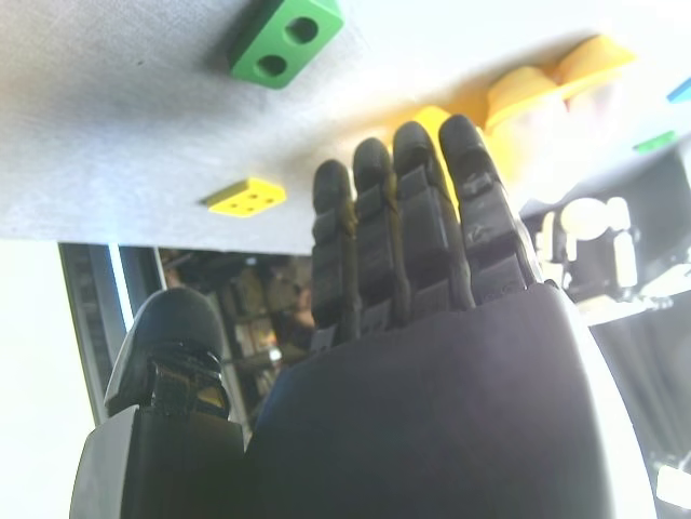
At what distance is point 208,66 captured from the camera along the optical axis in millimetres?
135

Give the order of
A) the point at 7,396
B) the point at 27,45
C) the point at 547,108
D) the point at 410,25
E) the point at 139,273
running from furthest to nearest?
the point at 139,273 > the point at 7,396 > the point at 547,108 > the point at 410,25 > the point at 27,45

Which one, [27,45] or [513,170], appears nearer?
[27,45]

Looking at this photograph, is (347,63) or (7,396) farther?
(7,396)

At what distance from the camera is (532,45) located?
0.598ft

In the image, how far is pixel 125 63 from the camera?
123mm

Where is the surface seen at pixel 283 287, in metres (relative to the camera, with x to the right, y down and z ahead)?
(-0.224, 0.027, 0.921)

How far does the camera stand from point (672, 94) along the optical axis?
0.966 feet

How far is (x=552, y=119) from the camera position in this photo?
0.630 ft

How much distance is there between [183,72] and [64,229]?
15.4cm

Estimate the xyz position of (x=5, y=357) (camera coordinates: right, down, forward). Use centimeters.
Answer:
(-34.6, 7.7, 32.8)

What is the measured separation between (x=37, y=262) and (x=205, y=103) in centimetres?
34.5

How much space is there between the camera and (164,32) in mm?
116

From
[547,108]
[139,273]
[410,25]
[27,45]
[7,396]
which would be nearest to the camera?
[27,45]

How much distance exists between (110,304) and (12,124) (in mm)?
324

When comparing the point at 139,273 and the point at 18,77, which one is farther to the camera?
the point at 139,273

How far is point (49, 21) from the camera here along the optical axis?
10.0cm

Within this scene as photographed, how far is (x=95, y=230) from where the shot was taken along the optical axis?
23.3 centimetres

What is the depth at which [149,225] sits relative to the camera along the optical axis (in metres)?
0.25

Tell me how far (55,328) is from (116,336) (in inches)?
2.19

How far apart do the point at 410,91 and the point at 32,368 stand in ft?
1.42

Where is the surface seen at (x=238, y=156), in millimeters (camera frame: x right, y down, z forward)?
(-74, -68, 201)
